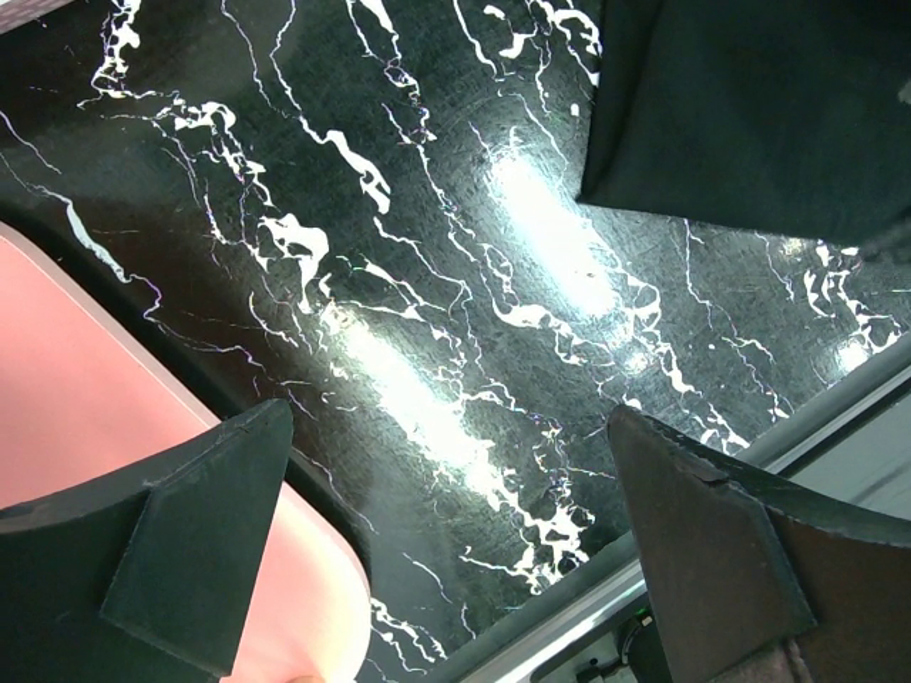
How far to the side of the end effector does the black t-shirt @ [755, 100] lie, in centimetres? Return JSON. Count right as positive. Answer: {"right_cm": 17.7}
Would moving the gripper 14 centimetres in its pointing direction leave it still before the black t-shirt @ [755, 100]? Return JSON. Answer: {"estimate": true}
